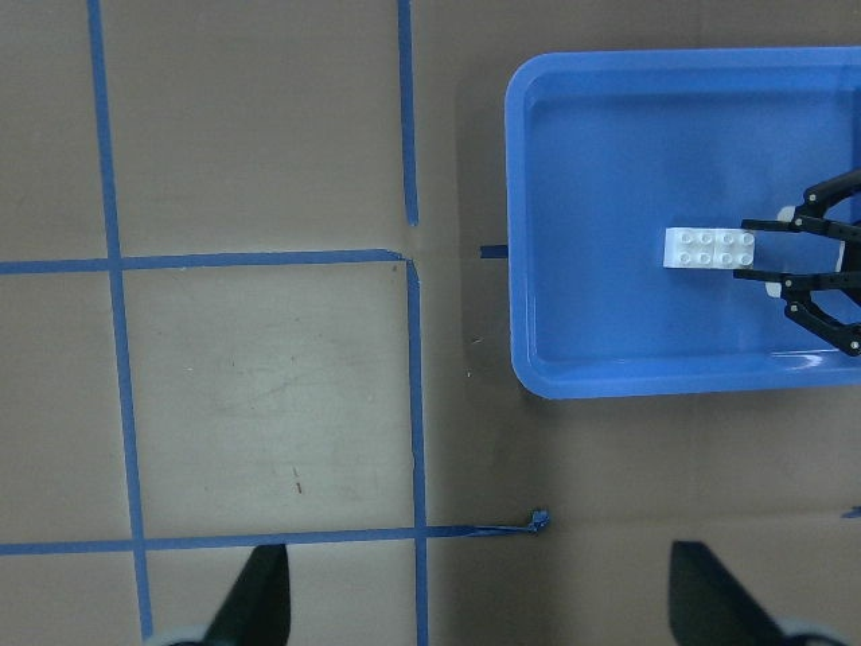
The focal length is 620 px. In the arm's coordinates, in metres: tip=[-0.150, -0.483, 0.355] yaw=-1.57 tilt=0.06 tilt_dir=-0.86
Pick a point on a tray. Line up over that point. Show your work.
Tray: pixel (632, 144)
Going straight down, the gripper lands at: (433, 362)
Error right in the image ≈ 0.165 m
Error up in the image ≈ 0.175 m
Image right, in the arm's axes = (cos(yaw), sin(yaw)) = (cos(-1.57), sin(-1.57)) = (0.001, -1.000)
Image up, in the arm's axes = (-sin(yaw), cos(yaw)) = (1.000, 0.001)
Move = error right × image right + error up × image up = 0.165 × (0.001, -1.000) + 0.175 × (1.000, 0.001) = (0.175, -0.165) m
New position = tip + move = (-0.150, -0.483) + (0.175, -0.165) = (0.025, -0.648) m
Length of the move = √(0.175² + (-0.165)²) = 0.241 m
Lined up already (within 0.02 m)? 0.241 ≥ 0.02, so no
